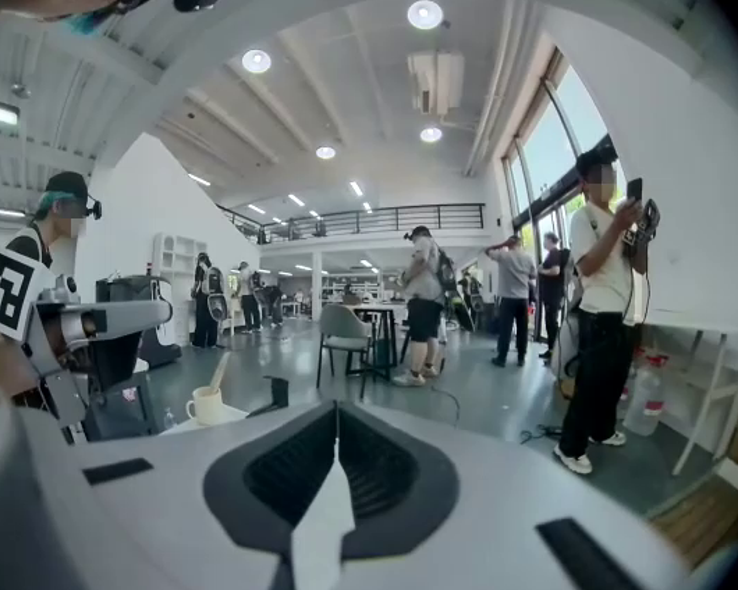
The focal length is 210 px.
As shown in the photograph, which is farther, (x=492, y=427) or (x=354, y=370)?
(x=354, y=370)

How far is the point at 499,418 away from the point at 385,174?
23.830 feet

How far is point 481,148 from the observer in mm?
4781

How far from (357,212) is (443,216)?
2787mm

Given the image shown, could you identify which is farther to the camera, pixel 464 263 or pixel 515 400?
pixel 464 263

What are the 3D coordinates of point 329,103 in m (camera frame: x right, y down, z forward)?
(-0.935, -5.304, 4.620)

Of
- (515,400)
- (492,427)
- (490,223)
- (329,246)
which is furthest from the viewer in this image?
(329,246)

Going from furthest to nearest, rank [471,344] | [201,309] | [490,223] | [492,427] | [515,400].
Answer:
[490,223] > [471,344] > [201,309] > [515,400] > [492,427]

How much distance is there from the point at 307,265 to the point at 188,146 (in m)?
5.918

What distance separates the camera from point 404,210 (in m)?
6.557

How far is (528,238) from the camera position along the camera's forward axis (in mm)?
4174

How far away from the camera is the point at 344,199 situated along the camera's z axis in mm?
7945

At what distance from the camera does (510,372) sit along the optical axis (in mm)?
2265

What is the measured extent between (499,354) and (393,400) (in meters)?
1.735

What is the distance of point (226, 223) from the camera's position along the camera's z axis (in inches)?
154.46

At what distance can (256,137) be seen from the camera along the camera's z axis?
5564 millimetres

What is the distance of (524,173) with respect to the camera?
12.623 ft

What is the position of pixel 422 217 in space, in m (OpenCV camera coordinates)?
(1.711, -2.417, 6.434)

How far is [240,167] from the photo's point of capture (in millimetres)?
6625

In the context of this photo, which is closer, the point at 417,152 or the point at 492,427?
the point at 492,427

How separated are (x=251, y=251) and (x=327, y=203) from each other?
4354 mm

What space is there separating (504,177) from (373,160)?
13.515ft

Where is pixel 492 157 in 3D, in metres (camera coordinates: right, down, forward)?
(3.438, -3.708, 4.888)
